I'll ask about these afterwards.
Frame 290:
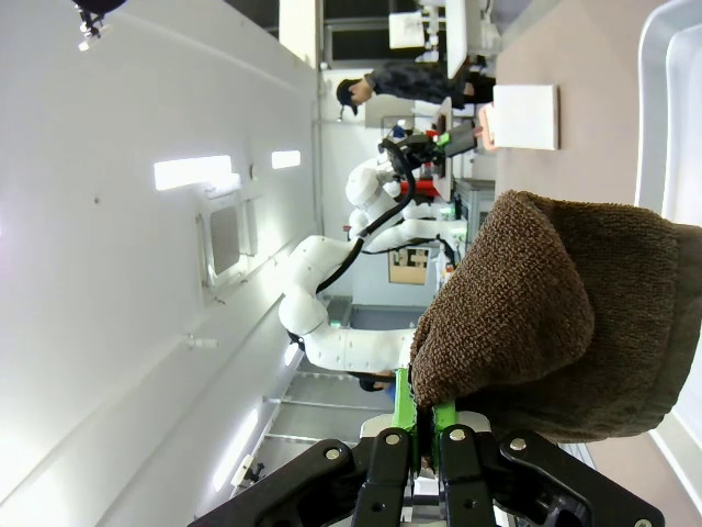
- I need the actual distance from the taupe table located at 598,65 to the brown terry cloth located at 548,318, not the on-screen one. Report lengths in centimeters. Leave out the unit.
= 46
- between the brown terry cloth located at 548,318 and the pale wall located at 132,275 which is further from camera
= pale wall
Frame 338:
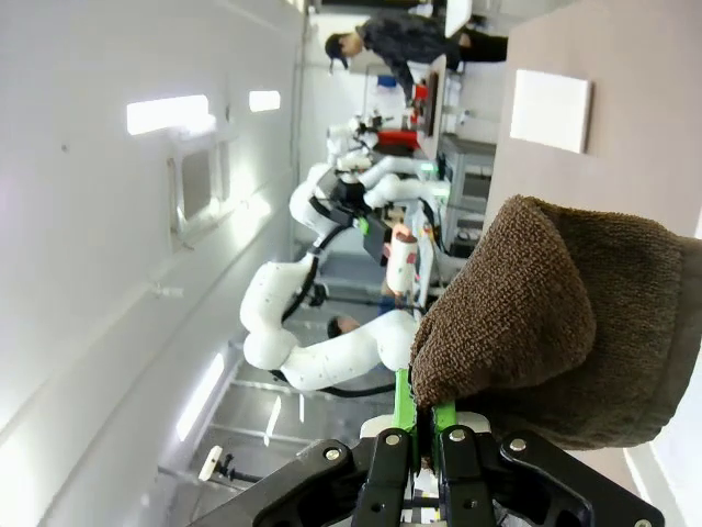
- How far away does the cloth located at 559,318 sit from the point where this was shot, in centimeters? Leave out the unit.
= 10
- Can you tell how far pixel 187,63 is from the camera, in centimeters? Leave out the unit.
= 244
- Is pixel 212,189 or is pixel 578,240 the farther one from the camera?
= pixel 212,189
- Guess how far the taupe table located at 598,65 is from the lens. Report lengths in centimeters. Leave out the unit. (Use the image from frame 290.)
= 38
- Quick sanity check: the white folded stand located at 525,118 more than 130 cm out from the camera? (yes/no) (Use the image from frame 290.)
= No
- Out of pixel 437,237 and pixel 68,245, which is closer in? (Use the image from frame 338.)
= pixel 68,245
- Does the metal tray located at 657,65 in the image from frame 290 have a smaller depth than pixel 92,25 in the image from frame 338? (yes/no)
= Yes
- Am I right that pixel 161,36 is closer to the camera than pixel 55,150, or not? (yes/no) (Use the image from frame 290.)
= No
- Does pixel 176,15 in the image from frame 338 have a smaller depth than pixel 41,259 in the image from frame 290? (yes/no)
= No
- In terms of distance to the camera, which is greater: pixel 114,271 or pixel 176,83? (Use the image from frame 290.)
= pixel 176,83
